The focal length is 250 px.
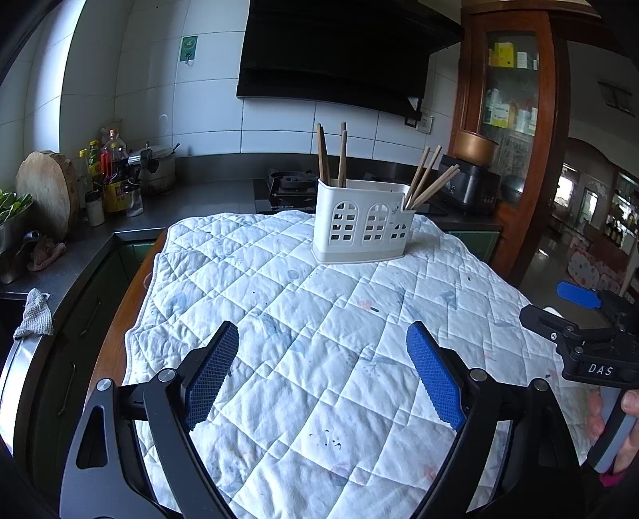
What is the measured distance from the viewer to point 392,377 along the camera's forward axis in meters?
0.251

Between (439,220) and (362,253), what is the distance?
545mm

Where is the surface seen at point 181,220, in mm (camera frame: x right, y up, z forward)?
(-367, 99, 564)

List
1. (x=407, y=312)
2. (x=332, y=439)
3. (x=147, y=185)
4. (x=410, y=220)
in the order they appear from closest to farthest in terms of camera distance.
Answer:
(x=332, y=439) → (x=407, y=312) → (x=410, y=220) → (x=147, y=185)

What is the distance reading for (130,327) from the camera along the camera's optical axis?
0.261m

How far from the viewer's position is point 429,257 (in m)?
0.522

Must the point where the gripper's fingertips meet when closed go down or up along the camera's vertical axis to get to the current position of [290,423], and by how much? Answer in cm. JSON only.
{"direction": "down", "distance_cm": 12.2}

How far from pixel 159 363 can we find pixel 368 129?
1247mm

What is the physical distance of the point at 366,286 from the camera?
0.404m

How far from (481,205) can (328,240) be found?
912 mm

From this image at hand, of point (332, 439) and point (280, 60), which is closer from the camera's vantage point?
point (332, 439)

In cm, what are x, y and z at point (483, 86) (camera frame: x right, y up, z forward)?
(91.5, 97.7, 91.5)

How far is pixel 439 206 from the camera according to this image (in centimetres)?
99.7

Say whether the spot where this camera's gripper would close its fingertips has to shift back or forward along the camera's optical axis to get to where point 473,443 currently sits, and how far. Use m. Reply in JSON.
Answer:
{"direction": "back", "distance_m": 0.090}

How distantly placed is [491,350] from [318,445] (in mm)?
280

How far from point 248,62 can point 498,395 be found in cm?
112.4

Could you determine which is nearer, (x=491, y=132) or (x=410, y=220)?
(x=410, y=220)

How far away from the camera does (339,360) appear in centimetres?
26.9

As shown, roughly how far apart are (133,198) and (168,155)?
0.267 m

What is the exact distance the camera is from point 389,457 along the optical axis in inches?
6.57

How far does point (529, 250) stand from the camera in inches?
37.58

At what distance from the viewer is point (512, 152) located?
91.1 centimetres

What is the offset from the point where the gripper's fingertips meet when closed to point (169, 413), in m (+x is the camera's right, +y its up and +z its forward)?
(-0.043, -0.009, -0.082)

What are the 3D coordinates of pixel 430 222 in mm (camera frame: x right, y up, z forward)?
(337, 111, 716)

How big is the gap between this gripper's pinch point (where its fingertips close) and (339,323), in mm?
200

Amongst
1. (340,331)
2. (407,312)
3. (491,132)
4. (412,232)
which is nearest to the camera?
(340,331)

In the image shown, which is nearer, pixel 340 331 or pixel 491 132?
pixel 340 331
